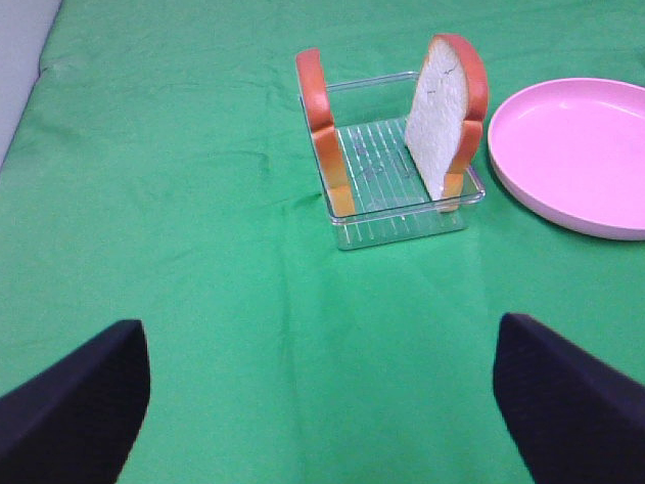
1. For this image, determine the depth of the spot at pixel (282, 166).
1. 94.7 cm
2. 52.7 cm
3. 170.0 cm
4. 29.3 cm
2.
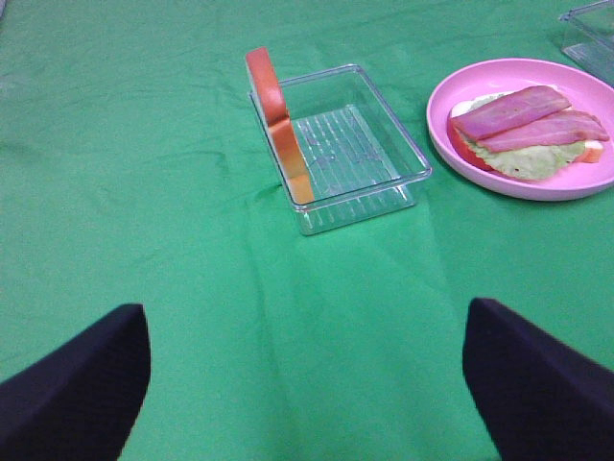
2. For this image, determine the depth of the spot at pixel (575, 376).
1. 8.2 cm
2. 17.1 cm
1.
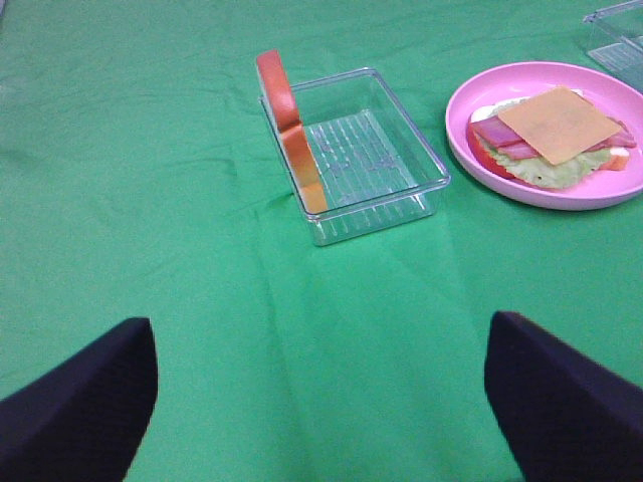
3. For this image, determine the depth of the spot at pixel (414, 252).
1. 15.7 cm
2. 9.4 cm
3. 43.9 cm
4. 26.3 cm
3.
